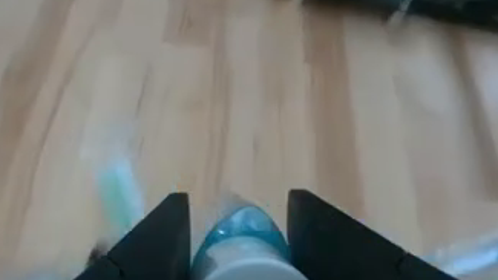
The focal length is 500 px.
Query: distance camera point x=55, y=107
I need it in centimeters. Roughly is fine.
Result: 37
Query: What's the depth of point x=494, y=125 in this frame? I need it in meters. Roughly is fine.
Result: 0.48
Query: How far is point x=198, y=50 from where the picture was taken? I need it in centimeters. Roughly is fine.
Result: 44
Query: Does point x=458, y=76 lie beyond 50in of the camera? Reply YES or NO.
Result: NO
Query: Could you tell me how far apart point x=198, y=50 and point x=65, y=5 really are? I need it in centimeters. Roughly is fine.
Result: 13
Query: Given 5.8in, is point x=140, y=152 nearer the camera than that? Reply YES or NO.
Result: NO
